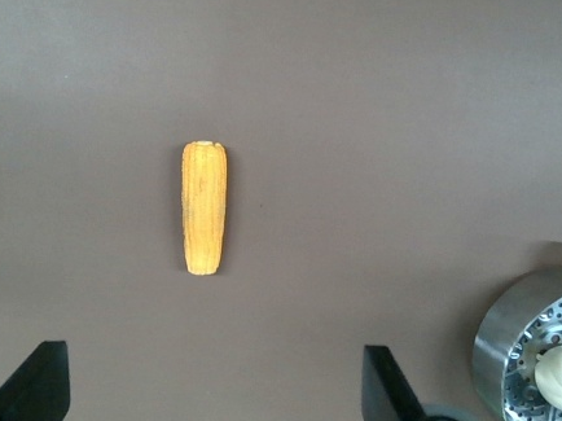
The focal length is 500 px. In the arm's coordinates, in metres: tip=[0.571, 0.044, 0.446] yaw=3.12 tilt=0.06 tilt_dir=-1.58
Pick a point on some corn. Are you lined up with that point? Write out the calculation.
Corn: pixel (205, 158)
Going straight down, the gripper lands at: (241, 203)
Gap right in the image: about -0.039 m
Gap up in the image: about 0.056 m
Image right, in the arm's axes = (cos(yaw), sin(yaw)) = (cos(3.12), sin(3.12)) = (-1.000, 0.022)
Image up, in the arm's axes = (-sin(yaw), cos(yaw)) = (-0.022, -1.000)
Move = gap right * image right + gap up * image up = -0.039 * (-1.000, 0.022) + 0.056 * (-0.022, -1.000) = (0.038, -0.057) m
Goal = tip + move = (0.571, 0.044) + (0.038, -0.057) = (0.609, -0.013) m
Distance to move = sqrt(0.038^2 + (-0.057)^2) = 0.069 m
Lined up (within 0.02 m)? 0.069 >= 0.02, so no
